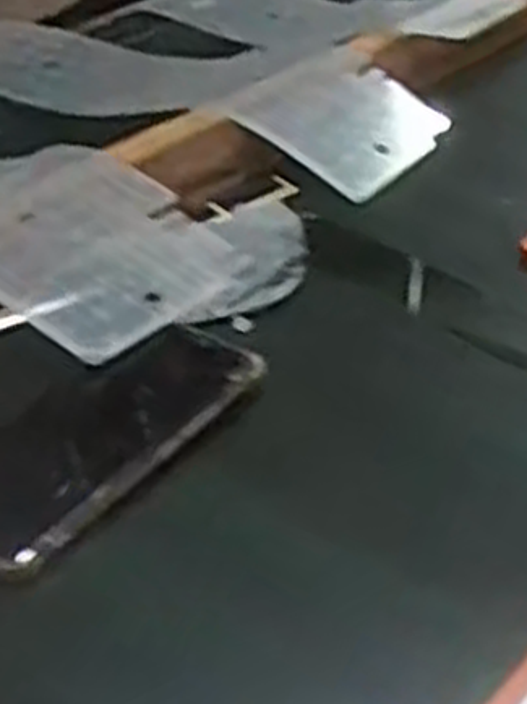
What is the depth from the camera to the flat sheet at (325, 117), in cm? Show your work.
Edge pixels: (226, 109), (450, 124)
Physical size parallel to the image plane ≈ 14.9 cm
Apparent size = √((450 - 226)² + (124 - 109)²) = 225 px
Focal length ≈ 1220 px
Depth = focal length · physical size / apparent size = 1220 · 14.9 / 225 = 80.8 cm
